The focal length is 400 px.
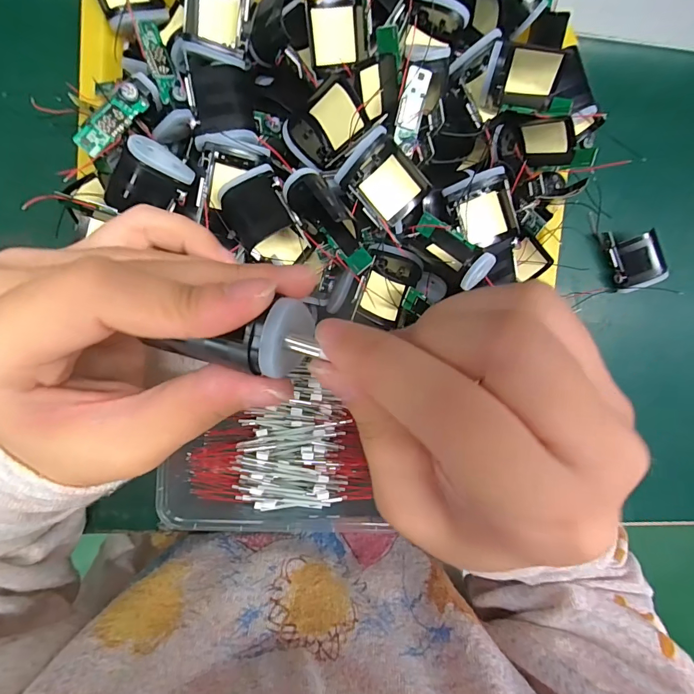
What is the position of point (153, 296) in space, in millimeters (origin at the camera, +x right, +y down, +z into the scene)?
(-43, -11, 89)

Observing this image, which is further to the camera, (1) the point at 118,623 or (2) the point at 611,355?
(2) the point at 611,355

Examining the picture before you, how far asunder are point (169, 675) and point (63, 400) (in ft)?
0.527

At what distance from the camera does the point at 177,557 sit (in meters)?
0.261

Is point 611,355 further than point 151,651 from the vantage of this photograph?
Yes

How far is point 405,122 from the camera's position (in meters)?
0.222

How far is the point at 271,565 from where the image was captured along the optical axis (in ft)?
0.823

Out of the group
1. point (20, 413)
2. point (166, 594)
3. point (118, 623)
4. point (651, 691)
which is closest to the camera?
point (20, 413)

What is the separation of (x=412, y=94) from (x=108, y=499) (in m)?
0.346

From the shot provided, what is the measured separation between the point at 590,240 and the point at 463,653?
0.313 m

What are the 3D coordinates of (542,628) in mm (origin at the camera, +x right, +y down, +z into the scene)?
(105, 151, 217)

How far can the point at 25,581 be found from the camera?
9.18 inches

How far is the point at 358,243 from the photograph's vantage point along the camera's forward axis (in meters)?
0.219

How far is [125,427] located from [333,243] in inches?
5.85

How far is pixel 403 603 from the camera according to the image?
0.777 feet

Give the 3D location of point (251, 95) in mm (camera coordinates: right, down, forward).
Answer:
(-57, -150, 241)

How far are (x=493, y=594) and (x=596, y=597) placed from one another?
0.182 ft

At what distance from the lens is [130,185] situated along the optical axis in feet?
0.756

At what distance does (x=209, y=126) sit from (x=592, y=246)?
1.003 ft

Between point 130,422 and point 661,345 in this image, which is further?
point 661,345

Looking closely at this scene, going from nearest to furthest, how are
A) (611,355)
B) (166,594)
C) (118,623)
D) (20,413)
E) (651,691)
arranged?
(20,413) < (651,691) < (118,623) < (166,594) < (611,355)

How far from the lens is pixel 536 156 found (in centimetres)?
25.9

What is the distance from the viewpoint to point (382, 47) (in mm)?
221
